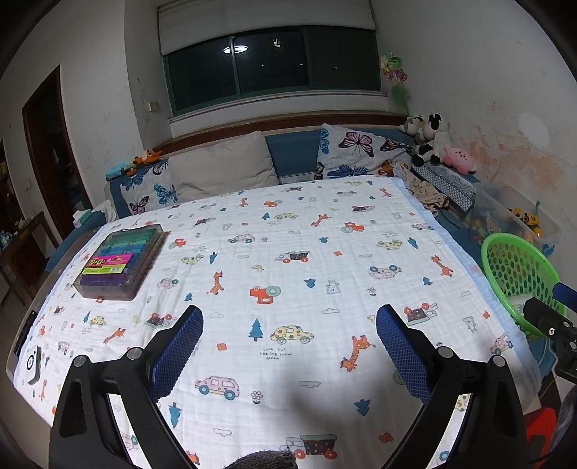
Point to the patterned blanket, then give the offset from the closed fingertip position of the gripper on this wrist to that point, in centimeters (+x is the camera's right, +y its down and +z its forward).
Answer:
(288, 259), offset (0.2, -1.1, 23.7)

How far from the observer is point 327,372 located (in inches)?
8.26

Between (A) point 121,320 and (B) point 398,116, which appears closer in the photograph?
(A) point 121,320

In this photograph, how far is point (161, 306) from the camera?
311 millimetres

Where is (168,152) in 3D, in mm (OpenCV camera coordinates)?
(-913, -716, 1418)

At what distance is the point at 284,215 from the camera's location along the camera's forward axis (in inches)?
19.18

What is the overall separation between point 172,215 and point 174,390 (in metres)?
0.50

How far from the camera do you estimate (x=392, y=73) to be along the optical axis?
3.387ft

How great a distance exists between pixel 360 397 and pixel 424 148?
4.698 ft

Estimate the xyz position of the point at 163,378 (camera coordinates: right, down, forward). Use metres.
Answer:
(-0.046, 0.050, 0.063)

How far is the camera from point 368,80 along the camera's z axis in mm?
1606

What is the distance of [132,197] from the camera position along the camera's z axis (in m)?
1.19

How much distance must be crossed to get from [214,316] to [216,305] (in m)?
0.02

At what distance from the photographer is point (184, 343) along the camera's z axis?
84 mm

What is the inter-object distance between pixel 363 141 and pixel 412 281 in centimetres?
109.2

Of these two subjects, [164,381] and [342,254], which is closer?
[164,381]

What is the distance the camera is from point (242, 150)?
1118mm

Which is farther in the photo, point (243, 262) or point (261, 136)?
point (261, 136)
